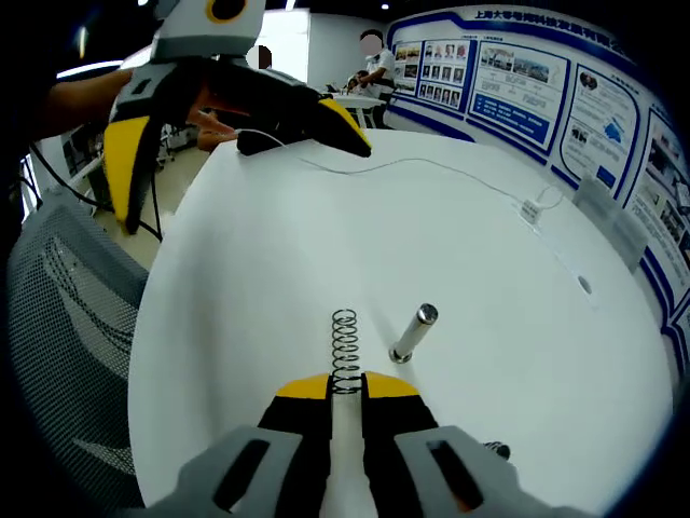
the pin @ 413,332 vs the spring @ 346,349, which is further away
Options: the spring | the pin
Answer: the spring
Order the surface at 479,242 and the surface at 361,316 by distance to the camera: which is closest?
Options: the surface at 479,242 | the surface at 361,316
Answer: the surface at 361,316
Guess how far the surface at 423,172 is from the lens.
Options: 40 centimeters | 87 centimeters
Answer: 40 centimeters
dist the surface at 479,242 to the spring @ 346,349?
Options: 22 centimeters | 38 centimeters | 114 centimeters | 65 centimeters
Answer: 22 centimeters
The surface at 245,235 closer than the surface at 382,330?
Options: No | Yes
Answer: No
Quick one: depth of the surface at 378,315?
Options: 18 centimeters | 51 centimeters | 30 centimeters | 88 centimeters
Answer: 18 centimeters
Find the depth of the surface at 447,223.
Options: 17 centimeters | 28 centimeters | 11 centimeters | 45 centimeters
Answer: 28 centimeters
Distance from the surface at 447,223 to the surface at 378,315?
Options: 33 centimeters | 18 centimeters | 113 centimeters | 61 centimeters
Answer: 18 centimeters
